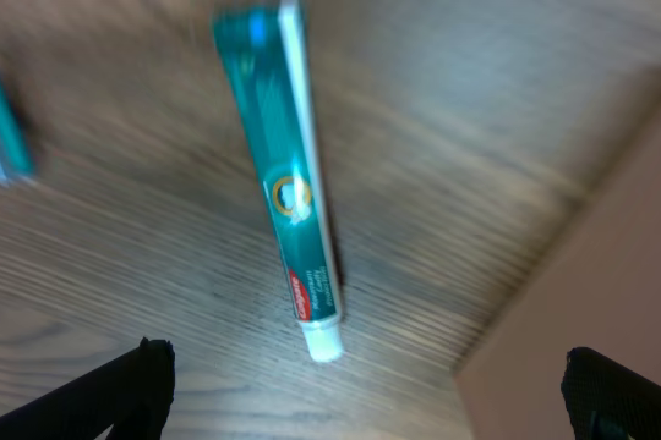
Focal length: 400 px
[request] Is the gap between the fingertips and the small toothpaste tube @ (257,32) smaller than 4.7cm? Answer yes or no.
[reply] No.
